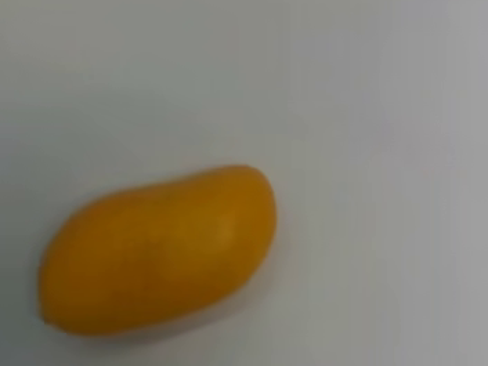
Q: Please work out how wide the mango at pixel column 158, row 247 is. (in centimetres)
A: 6.3 centimetres
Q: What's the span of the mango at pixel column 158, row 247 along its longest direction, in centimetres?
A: 11.2 centimetres
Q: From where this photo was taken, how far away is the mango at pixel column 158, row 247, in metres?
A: 0.361 metres
